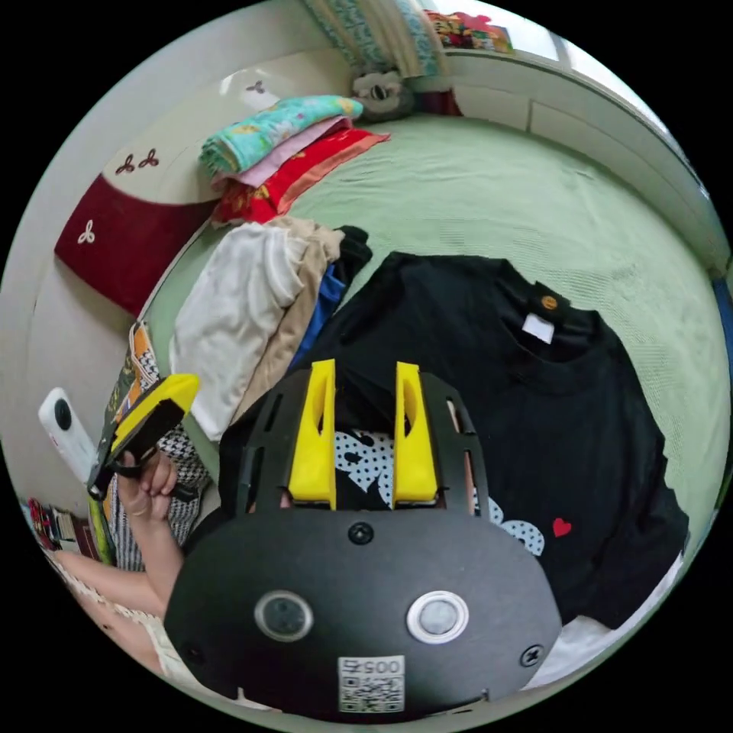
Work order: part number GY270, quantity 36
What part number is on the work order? The part number is GY270.
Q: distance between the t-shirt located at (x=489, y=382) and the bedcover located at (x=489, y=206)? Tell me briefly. I get 35.2 centimetres.
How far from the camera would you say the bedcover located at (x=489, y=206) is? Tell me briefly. The depth is 30.1 centimetres.
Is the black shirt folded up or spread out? Spread out
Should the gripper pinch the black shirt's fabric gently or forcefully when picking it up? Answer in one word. Gently
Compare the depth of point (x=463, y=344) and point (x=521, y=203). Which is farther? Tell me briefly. Point (x=521, y=203) is further away.
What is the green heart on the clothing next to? The heart is red, and it's beside a dotted print.
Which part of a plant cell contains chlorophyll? The chloroplasts
